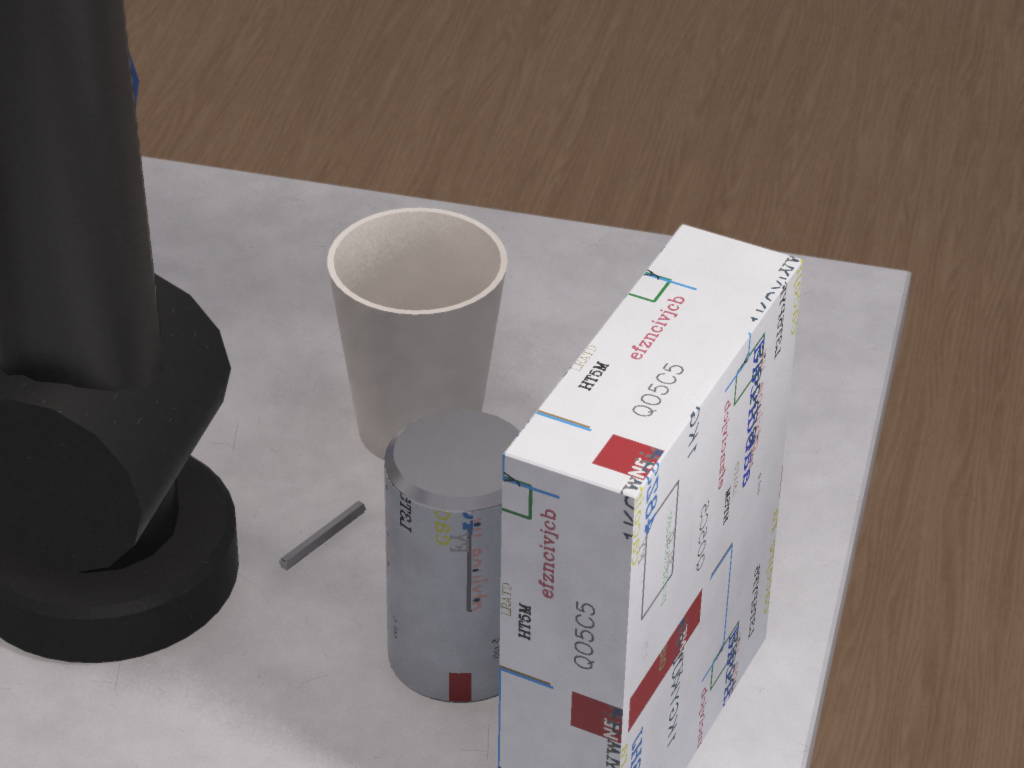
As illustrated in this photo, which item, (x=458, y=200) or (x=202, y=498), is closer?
(x=202, y=498)

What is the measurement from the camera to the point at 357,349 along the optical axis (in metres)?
1.328

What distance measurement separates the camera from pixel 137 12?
3086 mm

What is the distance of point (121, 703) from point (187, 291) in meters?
0.306

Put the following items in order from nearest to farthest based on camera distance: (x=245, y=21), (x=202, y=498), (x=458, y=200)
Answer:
1. (x=202, y=498)
2. (x=458, y=200)
3. (x=245, y=21)

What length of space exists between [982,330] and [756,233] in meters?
0.257

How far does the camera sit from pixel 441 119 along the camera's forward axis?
2.928 metres

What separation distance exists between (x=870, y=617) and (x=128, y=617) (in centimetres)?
120.5

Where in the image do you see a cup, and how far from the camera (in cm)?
(415, 344), 130.8 cm

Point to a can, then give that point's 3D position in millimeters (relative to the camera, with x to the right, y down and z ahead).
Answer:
(445,553), at (-28, 72, 1183)

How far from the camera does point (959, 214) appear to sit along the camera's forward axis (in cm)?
280.6

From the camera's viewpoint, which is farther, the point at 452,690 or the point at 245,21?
the point at 245,21

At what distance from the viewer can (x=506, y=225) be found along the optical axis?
1530mm

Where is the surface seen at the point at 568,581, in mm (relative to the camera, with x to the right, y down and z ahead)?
(22, 76, 1067)

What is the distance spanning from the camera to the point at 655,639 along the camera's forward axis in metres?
1.108

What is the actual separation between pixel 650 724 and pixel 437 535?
0.401ft

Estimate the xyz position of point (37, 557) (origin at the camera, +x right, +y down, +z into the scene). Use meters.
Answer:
(-0.210, 0.077, 1.234)

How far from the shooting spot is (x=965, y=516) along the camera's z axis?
244.8 cm

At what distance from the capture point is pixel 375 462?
1372 mm
